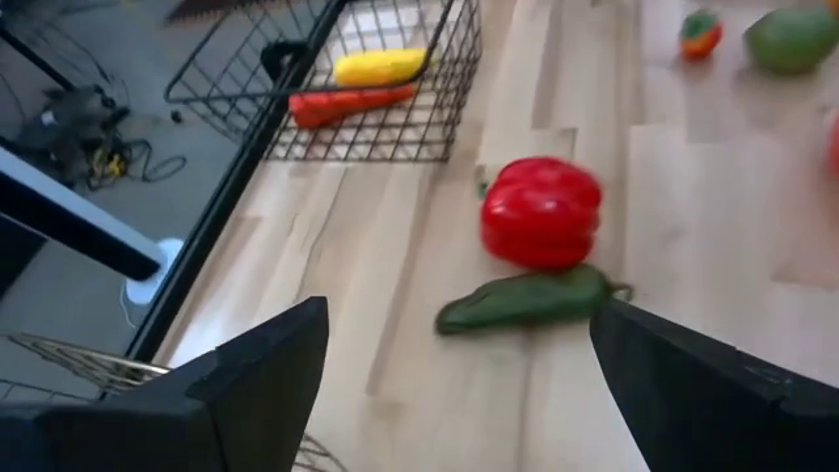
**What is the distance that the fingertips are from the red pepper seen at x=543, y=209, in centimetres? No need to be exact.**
19 centimetres

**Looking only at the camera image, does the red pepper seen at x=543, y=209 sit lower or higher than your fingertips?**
higher

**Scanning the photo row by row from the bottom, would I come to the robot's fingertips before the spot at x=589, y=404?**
no

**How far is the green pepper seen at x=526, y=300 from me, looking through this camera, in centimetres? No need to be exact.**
29 centimetres

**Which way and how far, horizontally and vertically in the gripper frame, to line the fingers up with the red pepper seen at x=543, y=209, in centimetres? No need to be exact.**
right 7 centimetres and down 2 centimetres

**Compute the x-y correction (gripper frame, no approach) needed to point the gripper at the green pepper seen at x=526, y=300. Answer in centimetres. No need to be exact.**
right 6 centimetres and down 8 centimetres

